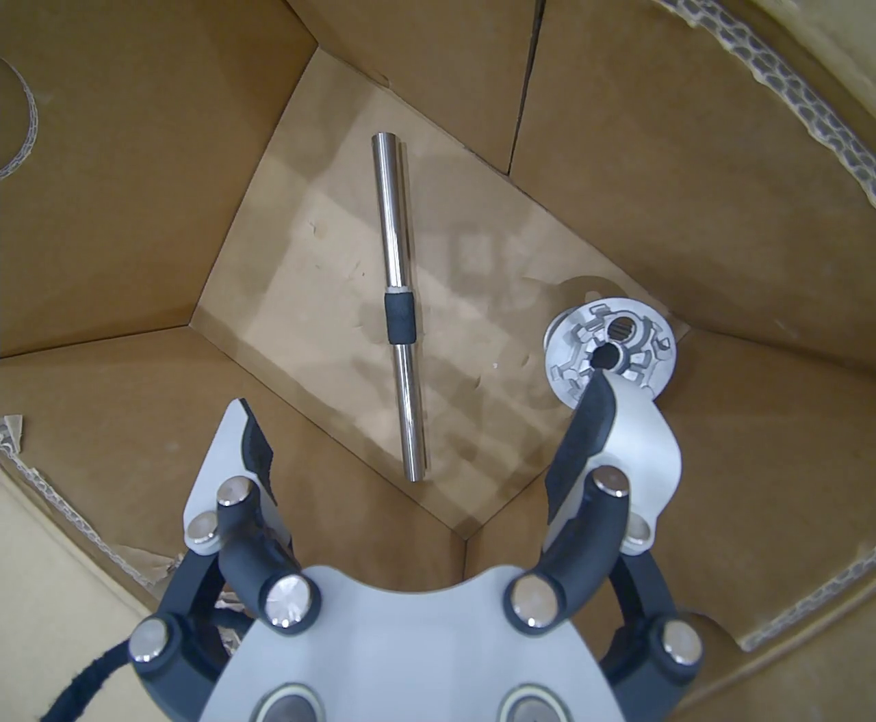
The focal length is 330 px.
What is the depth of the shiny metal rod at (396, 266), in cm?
21.4
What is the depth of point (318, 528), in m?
0.199
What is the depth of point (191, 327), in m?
0.256
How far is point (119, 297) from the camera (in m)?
0.185
